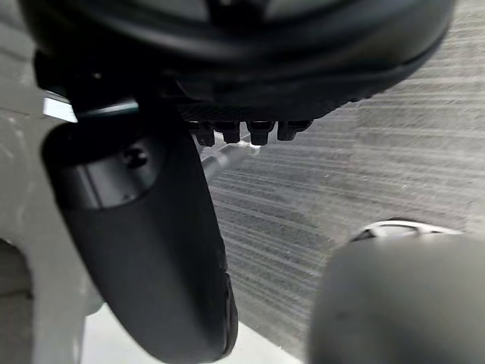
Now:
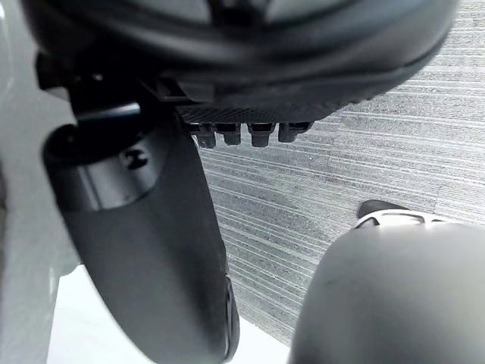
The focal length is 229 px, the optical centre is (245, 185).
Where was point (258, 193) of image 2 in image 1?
[276, 212]
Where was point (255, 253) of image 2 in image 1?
[276, 274]
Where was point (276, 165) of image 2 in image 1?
[293, 184]
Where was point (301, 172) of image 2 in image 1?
[318, 190]
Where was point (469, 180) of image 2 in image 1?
out of view
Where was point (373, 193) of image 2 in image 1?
[396, 211]
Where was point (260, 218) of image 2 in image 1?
[279, 237]
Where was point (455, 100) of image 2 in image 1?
[477, 111]
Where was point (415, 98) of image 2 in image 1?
[433, 112]
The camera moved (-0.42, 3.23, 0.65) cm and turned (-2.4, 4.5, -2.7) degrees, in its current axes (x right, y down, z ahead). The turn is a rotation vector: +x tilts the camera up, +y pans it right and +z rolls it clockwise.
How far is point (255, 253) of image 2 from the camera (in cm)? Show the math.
In image 1: (276, 274)
Lens distortion: small
Corrected for the turn = (276, 274) rotated by (2.4, -4.5, 2.7) degrees = (254, 263)
Shift in y = 263 − 253 = 10 px
Pixels from centre = 263 − 185 = 78 px
Depth = (focal length × move down − pixels from centre × move ahead) / shift = (229 × 3.23 − 78 × 0.65) / 10 = (739.67 − 50.7) / 10 = 688.97 / 10 = 68.9 cm
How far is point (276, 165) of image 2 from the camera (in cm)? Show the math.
In image 1: (293, 184)
Lens distortion: small
Corrected for the turn = (293, 184) rotated by (2.4, -4.5, 2.7) degrees = (275, 176)
Shift in y = 176 − 165 = 11 px
Pixels from centre = 176 − 185 = -9 px
Depth = (focal length × move down − pixels from centre × move ahead) / shift = (229 × 3.23 − (-9) × 0.65) / 11 = (739.67 − (-5.85)) / 11 = 745.52 / 11 = 67.8 cm
